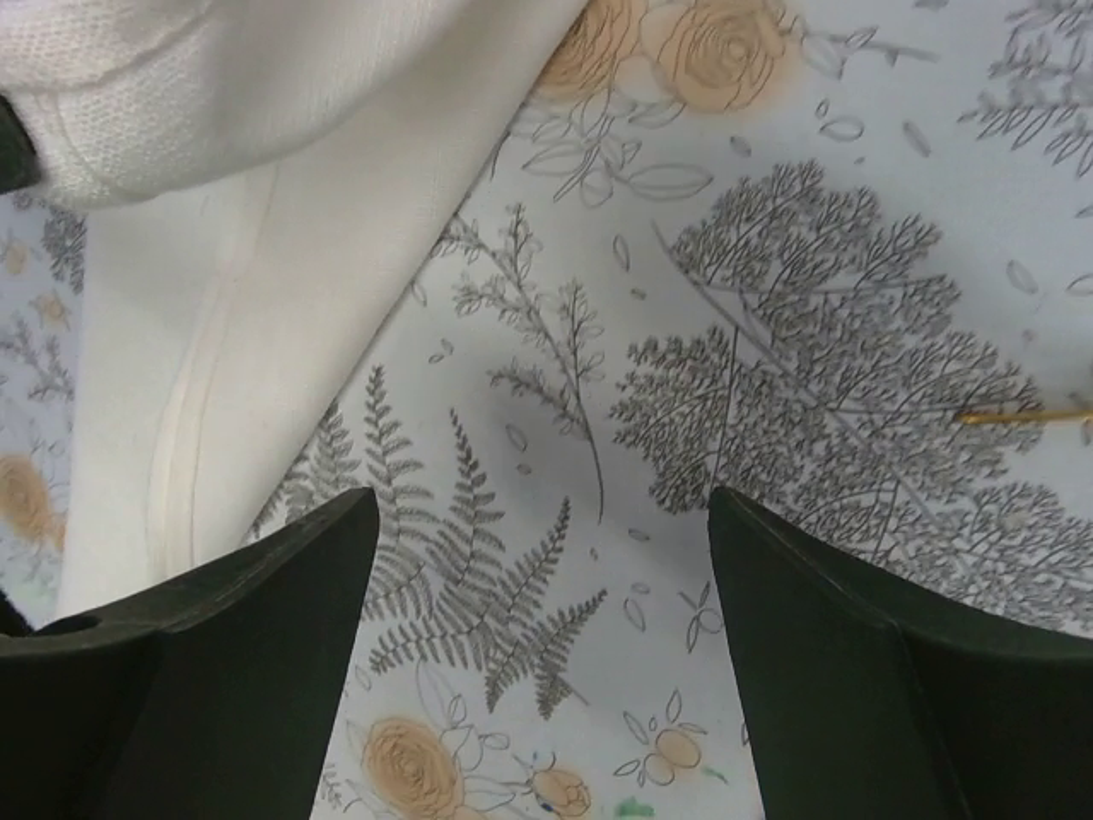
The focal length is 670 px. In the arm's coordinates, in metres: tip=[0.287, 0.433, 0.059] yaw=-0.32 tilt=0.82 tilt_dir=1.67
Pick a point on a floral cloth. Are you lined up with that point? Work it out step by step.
Floral cloth: pixel (769, 238)
Spot straight below the gripper: (600, 468)
Offset right in the picture ≈ 0.042 m
Offset up in the picture ≈ 0.059 m
Picture right, in the arm's axes = (cos(yaw), sin(yaw)) = (cos(-0.32), sin(-0.32)) = (0.949, -0.315)
Picture up, in the arm's axes = (-sin(yaw), cos(yaw)) = (0.315, 0.949)
Move = offset right · picture right + offset up · picture up = 0.042 · (0.949, -0.315) + 0.059 · (0.315, 0.949) = (0.058, 0.043) m
Goal = tip + move = (0.287, 0.433) + (0.058, 0.043) = (0.345, 0.476) m
Distance to move = √(0.058² + 0.043²) = 0.072 m
Lined up (within 0.02 m)? 0.072 ≥ 0.02, so no
